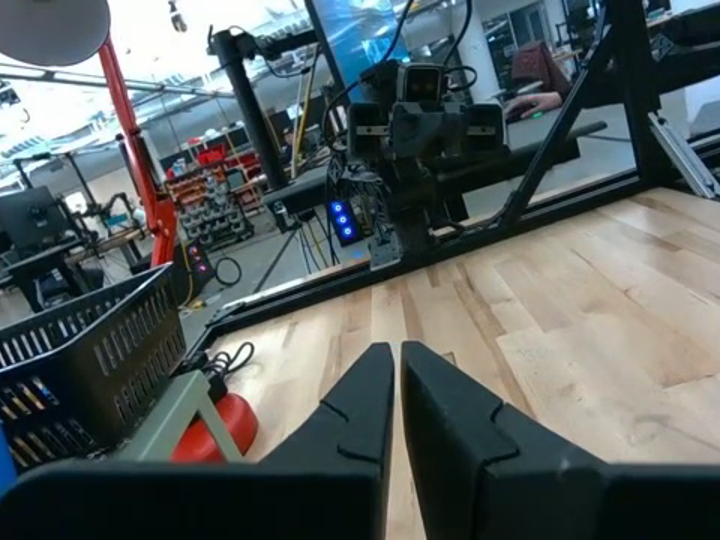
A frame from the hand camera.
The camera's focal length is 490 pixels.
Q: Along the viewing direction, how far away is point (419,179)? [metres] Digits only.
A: 0.723
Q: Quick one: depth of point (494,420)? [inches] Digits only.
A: 2.7
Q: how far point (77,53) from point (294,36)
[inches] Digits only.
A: 32.4
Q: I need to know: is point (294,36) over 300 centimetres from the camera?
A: No.
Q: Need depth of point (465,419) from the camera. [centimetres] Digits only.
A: 7.0
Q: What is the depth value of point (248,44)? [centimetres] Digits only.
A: 117.3
